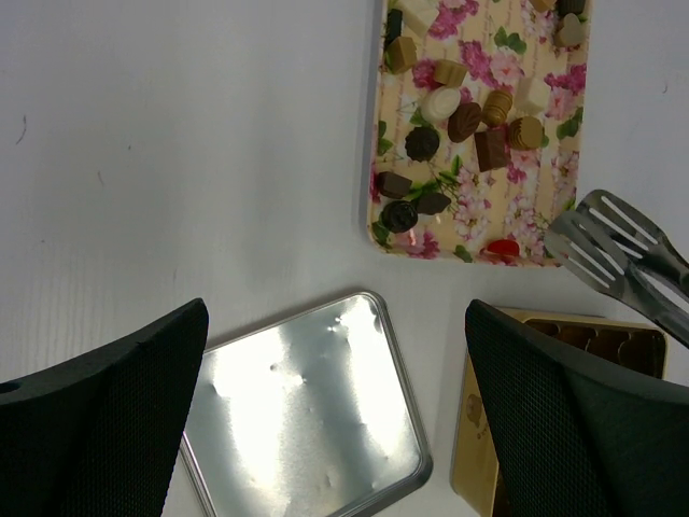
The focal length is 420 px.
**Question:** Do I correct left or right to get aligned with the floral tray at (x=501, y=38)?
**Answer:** Relative to the end effector, the floral tray at (x=501, y=38) falls on the right.

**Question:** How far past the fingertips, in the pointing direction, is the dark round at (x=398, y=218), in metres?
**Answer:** Looking down the gripper's axis, the fingertips are behind the dark round at (x=398, y=218) by 0.165 metres.

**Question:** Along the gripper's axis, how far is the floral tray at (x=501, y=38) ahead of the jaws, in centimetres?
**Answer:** The approach-axis offset between the TCP and the floral tray at (x=501, y=38) is 31.9 centimetres.

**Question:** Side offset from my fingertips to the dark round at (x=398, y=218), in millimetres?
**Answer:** The off-center distance of the dark round at (x=398, y=218) from the gripper centerline is 48 millimetres to the right.

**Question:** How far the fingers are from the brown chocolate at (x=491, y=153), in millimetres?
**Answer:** From the fingertips, the distance to the brown chocolate at (x=491, y=153) comes to 279 millimetres.

